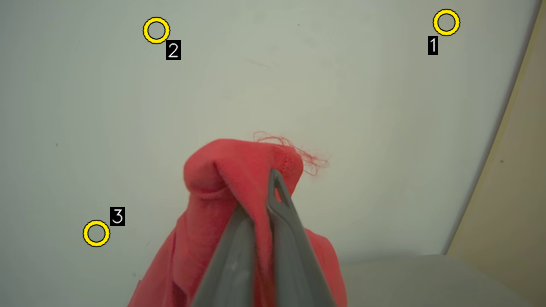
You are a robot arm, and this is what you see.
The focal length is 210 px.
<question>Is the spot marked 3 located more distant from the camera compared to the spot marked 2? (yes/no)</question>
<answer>yes</answer>
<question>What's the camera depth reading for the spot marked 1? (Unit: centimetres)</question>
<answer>approx. 42.6 centimeters</answer>
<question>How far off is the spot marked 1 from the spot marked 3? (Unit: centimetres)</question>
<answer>approx. 86.9 centimeters</answer>
